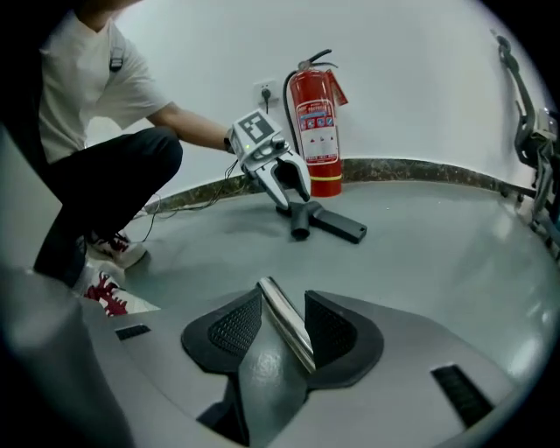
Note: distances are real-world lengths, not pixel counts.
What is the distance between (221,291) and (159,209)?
998mm

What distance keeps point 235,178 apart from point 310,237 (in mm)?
483

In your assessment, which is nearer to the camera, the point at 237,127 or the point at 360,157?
the point at 237,127

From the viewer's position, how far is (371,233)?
25.9 centimetres

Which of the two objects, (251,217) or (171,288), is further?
(251,217)

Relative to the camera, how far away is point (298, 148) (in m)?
0.454

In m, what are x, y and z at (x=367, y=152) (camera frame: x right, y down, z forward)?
(0.358, -0.303, 0.454)

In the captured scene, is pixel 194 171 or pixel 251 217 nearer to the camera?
pixel 251 217

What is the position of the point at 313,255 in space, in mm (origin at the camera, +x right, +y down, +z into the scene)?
(61, 58, 243)

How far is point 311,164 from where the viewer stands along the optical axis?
16.10 inches

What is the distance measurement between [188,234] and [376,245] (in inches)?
21.51

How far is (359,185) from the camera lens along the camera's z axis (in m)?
0.494

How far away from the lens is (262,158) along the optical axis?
0.243 metres

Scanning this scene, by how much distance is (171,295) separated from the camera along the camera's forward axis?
0.677 ft

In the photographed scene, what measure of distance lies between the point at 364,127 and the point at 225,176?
652 mm

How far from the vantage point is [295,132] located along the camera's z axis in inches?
17.14

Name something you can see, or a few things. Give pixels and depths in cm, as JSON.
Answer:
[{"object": "fire extinguisher", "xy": [317, 131], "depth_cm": 34.0}]

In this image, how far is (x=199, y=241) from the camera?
1.159 feet
